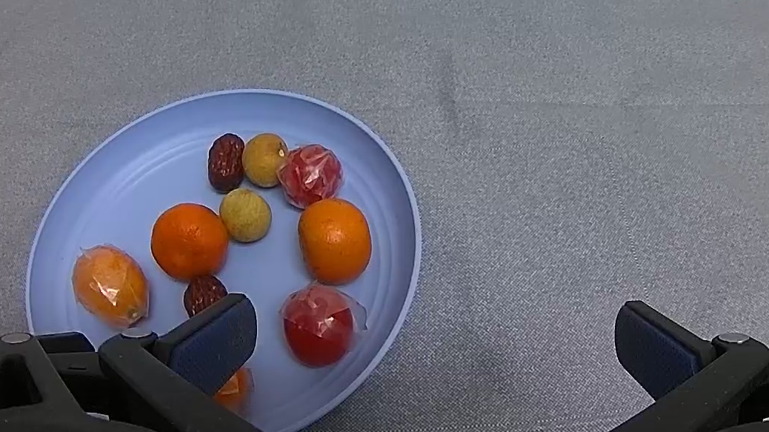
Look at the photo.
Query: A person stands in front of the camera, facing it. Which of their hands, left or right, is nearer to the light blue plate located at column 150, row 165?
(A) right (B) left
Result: A
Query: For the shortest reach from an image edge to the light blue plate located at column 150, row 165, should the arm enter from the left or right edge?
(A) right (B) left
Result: B
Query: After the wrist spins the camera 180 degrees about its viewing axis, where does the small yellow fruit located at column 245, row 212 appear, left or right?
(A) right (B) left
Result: A
